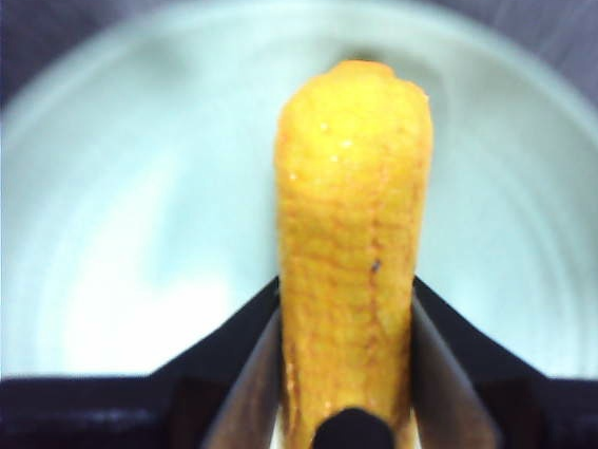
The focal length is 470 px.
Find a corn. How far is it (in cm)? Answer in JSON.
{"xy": [352, 249], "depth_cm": 10.1}
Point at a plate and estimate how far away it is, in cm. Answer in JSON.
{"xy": [126, 207], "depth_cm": 14.2}
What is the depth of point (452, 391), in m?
0.09
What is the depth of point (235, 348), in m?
0.10
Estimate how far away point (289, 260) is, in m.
0.11
